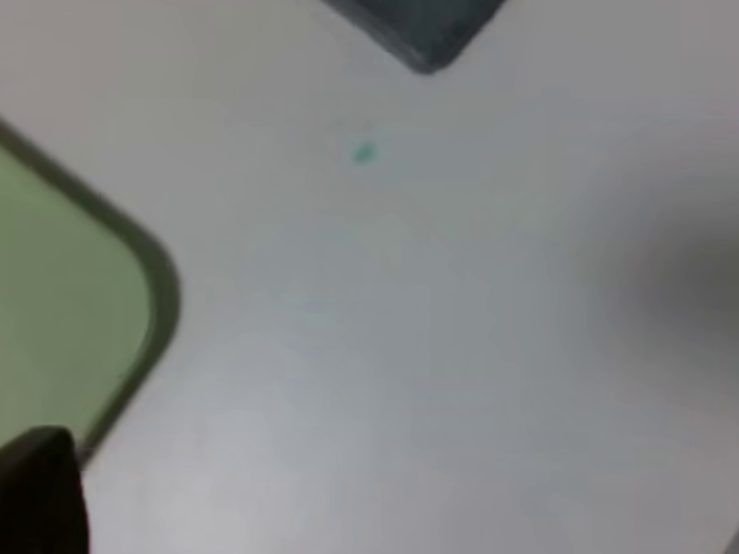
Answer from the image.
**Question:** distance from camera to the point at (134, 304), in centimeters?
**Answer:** 32.8

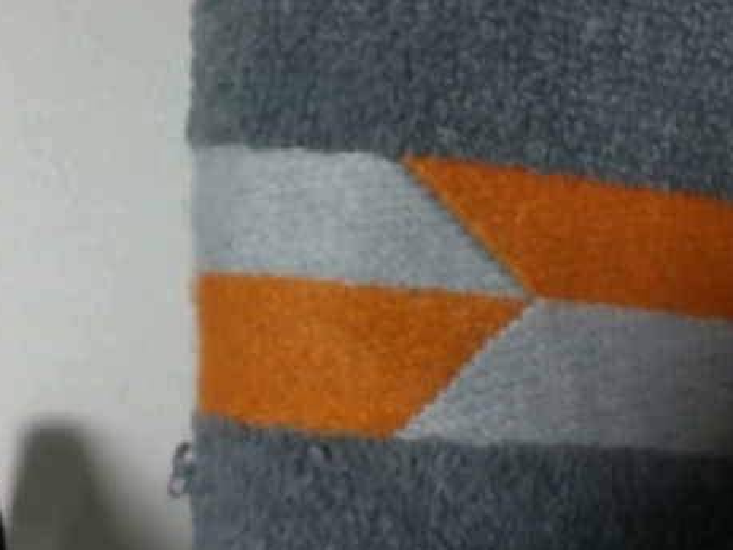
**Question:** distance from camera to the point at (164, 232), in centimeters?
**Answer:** 12.4

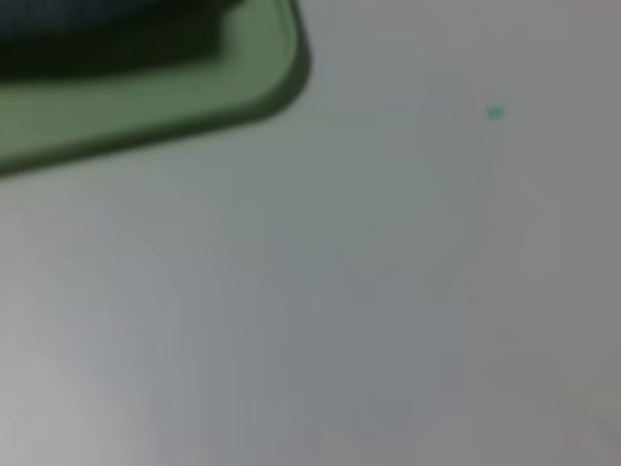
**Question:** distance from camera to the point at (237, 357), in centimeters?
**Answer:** 33.7

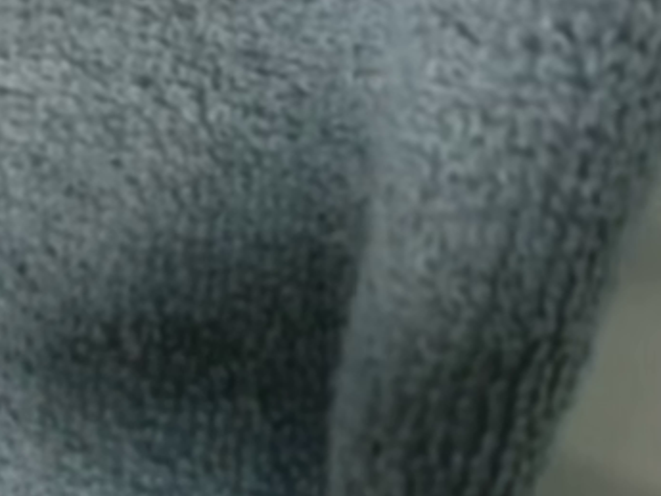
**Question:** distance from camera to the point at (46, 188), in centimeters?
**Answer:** 11.8

